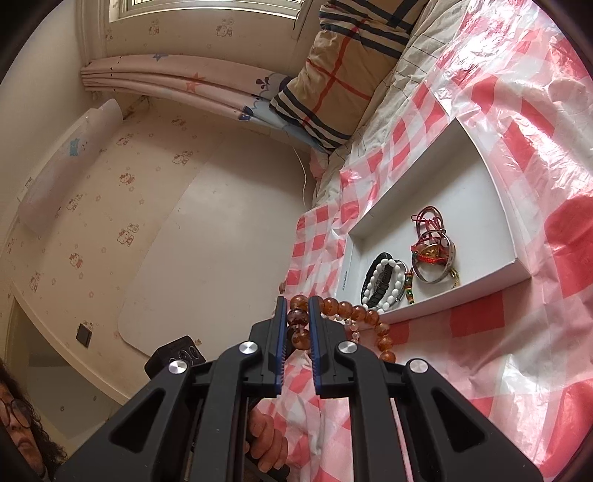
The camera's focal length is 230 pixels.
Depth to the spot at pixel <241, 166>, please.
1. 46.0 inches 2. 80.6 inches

1

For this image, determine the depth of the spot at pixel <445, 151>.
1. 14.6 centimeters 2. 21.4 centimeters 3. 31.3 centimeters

2

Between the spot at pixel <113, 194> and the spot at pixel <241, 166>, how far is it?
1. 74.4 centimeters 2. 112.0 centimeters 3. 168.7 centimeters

1

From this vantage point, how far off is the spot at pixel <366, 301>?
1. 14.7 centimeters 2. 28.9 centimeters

2

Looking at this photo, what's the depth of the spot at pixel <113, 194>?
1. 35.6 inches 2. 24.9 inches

1

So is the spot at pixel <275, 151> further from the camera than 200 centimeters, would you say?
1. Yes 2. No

2

